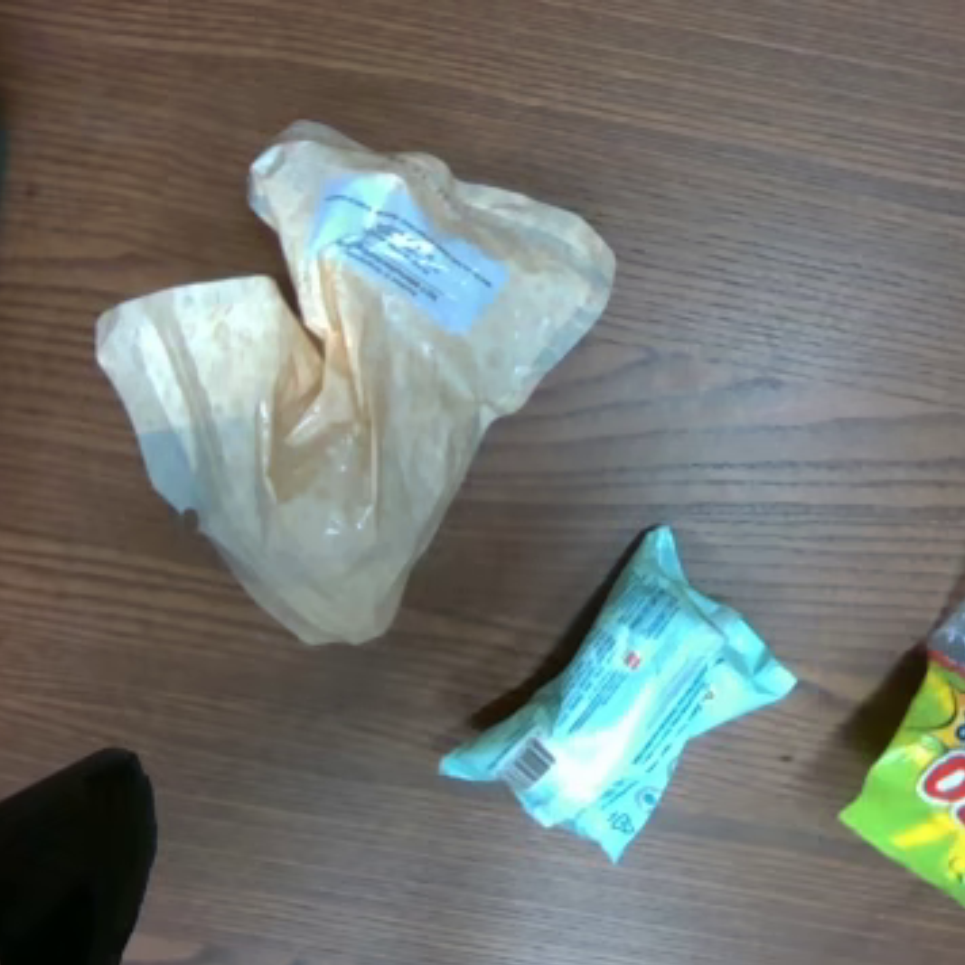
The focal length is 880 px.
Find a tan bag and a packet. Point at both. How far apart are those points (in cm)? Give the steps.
Tan bag: at (310, 432), depth ≈ 30.6 cm
Packet: at (676, 668), depth ≈ 34.2 cm
Offset across the image ≈ 15.8 cm
Depth offset = 34.2 - 30.6 = 3.6 cm
Straight-line distance = sqrt(offset across the image^2 + depth offset^2) = sqrt(15.8^2 + 3.6^2) = 16.2 cm
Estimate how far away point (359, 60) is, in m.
0.356
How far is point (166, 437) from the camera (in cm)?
30.3
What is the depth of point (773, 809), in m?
0.387
